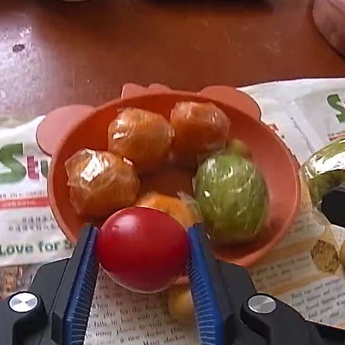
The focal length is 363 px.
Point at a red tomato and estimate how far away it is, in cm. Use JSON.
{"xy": [142, 256], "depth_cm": 10.7}
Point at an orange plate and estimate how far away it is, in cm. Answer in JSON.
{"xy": [282, 158], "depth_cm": 23.4}
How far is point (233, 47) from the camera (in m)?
0.356
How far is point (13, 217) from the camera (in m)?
0.209
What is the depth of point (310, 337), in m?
0.066
